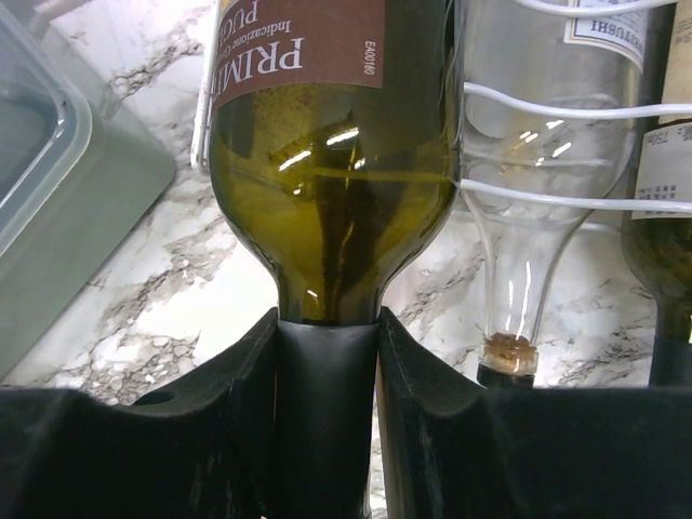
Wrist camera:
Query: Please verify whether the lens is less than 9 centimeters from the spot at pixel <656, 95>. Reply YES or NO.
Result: NO
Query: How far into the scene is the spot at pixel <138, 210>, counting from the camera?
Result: Its depth is about 31.0 centimeters.
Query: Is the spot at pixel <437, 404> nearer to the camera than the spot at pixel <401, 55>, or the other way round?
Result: The closer one is the spot at pixel <437, 404>.
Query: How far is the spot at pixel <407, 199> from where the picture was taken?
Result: Somewhere near 10.9 centimeters.
